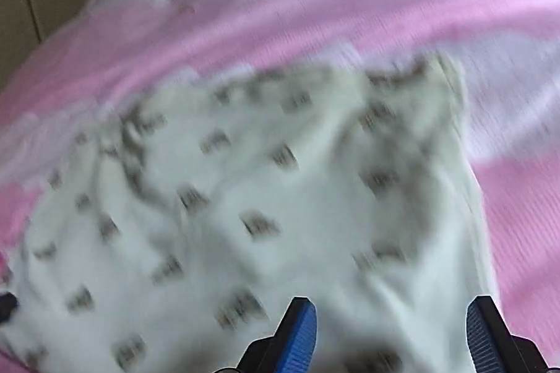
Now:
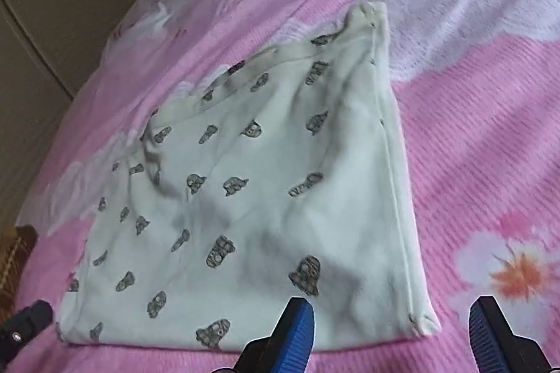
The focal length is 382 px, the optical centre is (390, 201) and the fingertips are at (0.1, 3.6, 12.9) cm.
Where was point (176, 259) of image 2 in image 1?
[159, 296]
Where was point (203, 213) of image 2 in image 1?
[208, 247]
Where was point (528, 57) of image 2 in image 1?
out of view
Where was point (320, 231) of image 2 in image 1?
[407, 326]
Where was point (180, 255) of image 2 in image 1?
[167, 293]
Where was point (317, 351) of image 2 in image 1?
out of view
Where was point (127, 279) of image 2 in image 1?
[81, 297]
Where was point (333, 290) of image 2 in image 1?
out of view
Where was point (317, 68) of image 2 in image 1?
[376, 112]
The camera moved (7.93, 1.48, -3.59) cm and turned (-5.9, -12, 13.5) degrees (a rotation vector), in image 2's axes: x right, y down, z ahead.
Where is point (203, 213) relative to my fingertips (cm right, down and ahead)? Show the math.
Same point in image 1: (208, 247)
Lens distortion: large, but it mostly cancels out here
With the camera's turn undone = (208, 247) rotated by (5.9, 12, -13.5) degrees = (309, 235)
Disparity in x = 309 - 203 = 106 px
Pixels from centre = 309 - 390 = -81 px
Depth = (focal length × move right - pixels from centre × move ahead) / disparity = (382 × 7.93 - (-81) × (-3.59)) / 106 = (3029.26 - 290.79) / 106 = 2738.47 / 106 = 25.8 cm
Right of the camera ≈ -13.8 cm
Down from the camera ≈ 0.9 cm
Offset = (right, down, depth) - fingertips = (-13.8, 0.9, 25.8) - (0.1, 3.6, 12.9) = (-13.9, -2.7, 12.9) cm
Between the fingers? no
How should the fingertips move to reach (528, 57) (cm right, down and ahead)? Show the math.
Same point in image 1: out of view, so can't triangulate
Depth ≈ 19.9 cm
Right of the camera ≈ 8.0 cm
Down from the camera ≈ -8.3 cm
Offset = (right, down, depth) - fingertips = (8.0, -8.3, 19.9) - (0.1, 3.6, 12.9) = (7.9, -11.9, 7.0) cm
Between the fingers? no
